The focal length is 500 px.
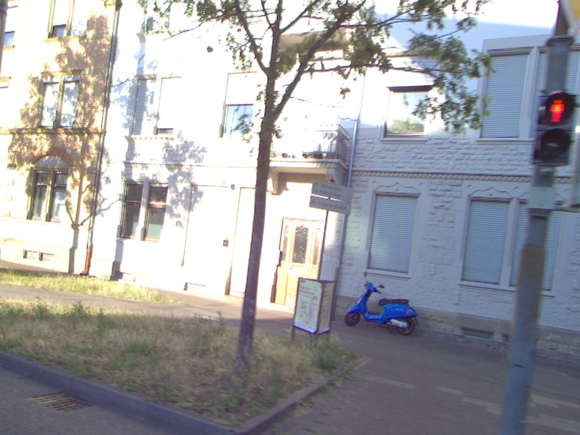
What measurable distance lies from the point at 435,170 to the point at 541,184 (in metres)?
9.37

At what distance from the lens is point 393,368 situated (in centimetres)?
847

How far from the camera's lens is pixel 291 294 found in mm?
14942

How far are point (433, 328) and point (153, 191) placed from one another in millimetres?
12182

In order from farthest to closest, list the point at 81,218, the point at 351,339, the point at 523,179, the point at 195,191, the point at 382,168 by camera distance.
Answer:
the point at 81,218, the point at 195,191, the point at 382,168, the point at 523,179, the point at 351,339

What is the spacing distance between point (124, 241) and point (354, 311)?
8504 millimetres

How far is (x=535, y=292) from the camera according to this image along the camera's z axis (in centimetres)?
449

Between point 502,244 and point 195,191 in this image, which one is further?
point 195,191

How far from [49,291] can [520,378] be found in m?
9.96

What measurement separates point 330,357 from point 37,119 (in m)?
16.9

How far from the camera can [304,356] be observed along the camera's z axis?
23.8 ft

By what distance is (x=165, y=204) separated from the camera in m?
16.9

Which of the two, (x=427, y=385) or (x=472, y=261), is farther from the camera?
(x=472, y=261)

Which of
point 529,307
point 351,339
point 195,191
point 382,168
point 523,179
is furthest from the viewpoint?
point 195,191

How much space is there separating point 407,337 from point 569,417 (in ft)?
19.2

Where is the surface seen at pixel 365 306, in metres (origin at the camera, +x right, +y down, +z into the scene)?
(1.91, 2.23, 13.26)

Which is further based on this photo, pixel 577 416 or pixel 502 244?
pixel 502 244

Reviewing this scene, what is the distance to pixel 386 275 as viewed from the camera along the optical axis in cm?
1392

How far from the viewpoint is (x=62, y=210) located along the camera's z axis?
1876 cm

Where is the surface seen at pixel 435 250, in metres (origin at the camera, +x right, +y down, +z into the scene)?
(3.70, 0.84, 13.59)

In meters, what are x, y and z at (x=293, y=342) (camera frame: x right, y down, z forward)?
(0.04, 2.14, 8.87)

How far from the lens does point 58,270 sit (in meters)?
17.4

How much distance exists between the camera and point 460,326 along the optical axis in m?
13.1
